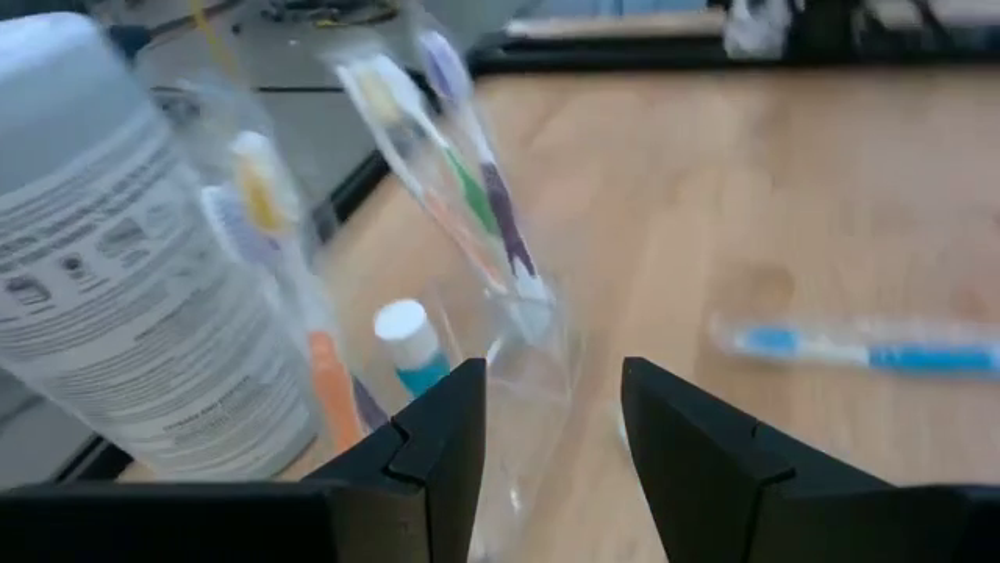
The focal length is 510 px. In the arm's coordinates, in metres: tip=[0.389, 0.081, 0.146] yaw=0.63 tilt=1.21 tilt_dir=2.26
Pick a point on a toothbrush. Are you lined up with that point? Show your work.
Toothbrush: pixel (778, 343)
Spot straight below the gripper: below the picture
Offset right in the picture ≈ 0.118 m
Offset up in the picture ≈ 0.117 m
Picture right, in the arm's axes = (cos(yaw), sin(yaw)) = (cos(0.63), sin(0.63)) = (0.808, 0.589)
Picture up, in the arm's axes = (-sin(yaw), cos(yaw)) = (-0.589, 0.808)
Move = offset right × picture right + offset up × picture up = 0.118 × (0.808, 0.589) + 0.117 × (-0.589, 0.808) = (0.026, 0.164) m
Goal = tip + move = (0.389, 0.081) + (0.026, 0.164) = (0.415, 0.245) m
Length of the move = √(0.026² + 0.164²) = 0.166 m
Lined up (within 0.02 m)? 0.166 ≥ 0.02, so no
